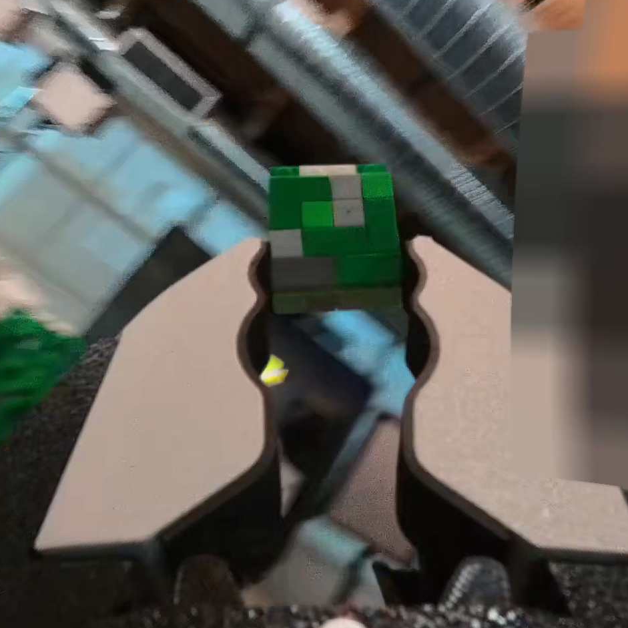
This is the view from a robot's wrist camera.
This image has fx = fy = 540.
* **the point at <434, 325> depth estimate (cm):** 9.7
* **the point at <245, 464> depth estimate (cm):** 7.3
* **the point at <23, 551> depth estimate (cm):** 6.5
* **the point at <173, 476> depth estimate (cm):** 7.2
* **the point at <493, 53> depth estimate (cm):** 222.1
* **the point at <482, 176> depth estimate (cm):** 332.2
